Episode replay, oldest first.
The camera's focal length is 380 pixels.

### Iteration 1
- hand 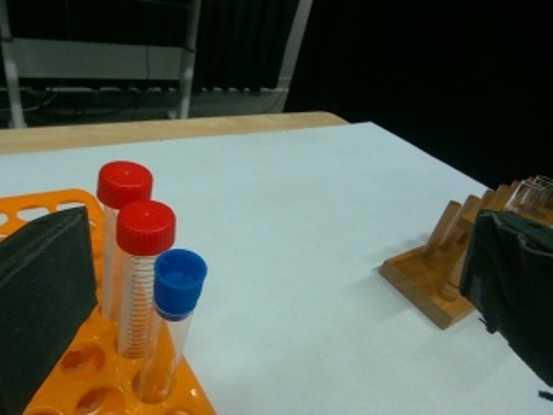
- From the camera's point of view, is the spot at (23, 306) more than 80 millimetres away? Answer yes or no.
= no

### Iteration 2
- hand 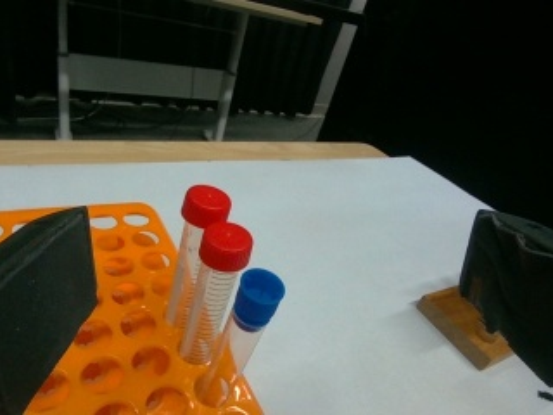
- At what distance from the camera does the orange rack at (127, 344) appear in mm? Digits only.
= 175
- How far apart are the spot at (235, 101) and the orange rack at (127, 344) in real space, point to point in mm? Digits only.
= 2404

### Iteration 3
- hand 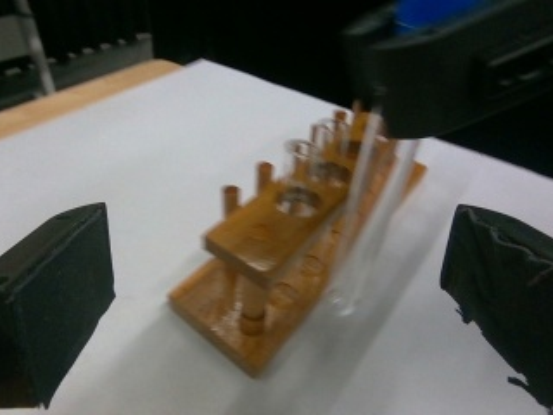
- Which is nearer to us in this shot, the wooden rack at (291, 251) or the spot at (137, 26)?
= wooden rack at (291, 251)
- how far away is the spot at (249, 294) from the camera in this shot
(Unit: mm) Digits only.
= 181
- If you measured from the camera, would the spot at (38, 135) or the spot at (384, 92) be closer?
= spot at (384, 92)
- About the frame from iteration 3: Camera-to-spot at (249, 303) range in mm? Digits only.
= 186

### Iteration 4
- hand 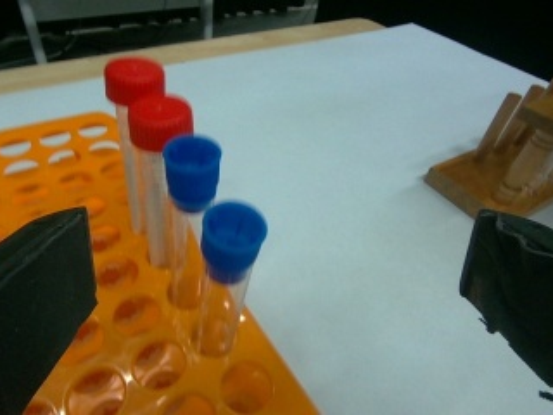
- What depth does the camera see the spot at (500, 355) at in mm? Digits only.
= 211

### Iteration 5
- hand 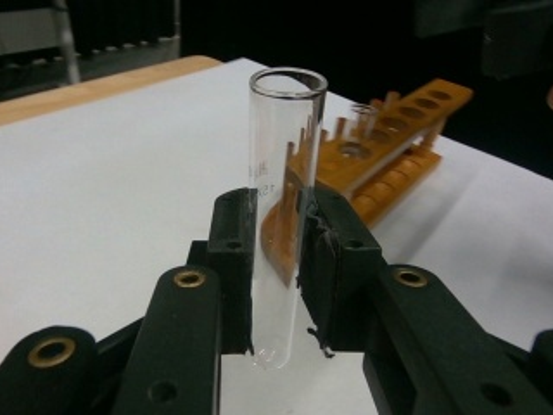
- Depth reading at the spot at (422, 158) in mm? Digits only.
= 401
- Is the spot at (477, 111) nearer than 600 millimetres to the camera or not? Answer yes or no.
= no
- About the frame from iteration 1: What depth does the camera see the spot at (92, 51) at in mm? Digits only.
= 1521
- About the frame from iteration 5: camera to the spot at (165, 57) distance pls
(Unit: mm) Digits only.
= 2262
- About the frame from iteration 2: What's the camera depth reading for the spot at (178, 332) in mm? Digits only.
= 192
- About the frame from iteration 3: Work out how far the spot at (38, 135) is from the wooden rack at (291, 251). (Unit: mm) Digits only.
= 327
